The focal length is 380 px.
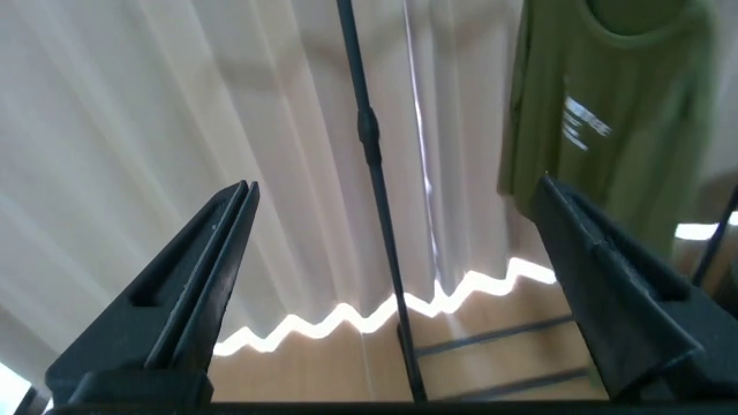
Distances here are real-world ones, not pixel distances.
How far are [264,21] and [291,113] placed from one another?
0.19m

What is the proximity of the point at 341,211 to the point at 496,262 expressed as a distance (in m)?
0.55

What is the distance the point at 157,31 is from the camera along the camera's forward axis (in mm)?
703

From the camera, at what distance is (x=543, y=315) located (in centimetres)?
121.2

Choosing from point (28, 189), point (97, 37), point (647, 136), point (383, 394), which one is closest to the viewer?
point (647, 136)

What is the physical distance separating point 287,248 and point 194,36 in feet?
1.84

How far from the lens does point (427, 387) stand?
43.36 inches

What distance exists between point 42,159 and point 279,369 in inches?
34.57

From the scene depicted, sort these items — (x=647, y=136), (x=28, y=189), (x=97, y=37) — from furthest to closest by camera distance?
(x=28, y=189) > (x=97, y=37) > (x=647, y=136)

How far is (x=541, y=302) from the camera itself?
48.92 inches

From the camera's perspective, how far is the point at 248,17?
69.7 cm

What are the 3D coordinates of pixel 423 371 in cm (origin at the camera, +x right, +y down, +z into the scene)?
(17.7, 49.9, 114.2)

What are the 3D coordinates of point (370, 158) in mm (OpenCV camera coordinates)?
(8, -80, 613)

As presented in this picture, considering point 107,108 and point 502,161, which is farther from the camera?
point 502,161

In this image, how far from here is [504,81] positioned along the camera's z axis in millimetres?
829

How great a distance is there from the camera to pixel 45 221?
35.81 inches

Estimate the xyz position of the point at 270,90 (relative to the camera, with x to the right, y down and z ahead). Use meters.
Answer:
(-0.198, -0.244, 0.784)

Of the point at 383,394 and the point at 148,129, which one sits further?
the point at 383,394

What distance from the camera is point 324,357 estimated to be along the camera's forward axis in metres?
1.25

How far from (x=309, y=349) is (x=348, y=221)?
54.0 centimetres

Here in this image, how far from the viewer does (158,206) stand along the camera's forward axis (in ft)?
3.01

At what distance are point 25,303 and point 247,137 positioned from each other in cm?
85.7

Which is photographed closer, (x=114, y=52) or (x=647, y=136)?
(x=647, y=136)
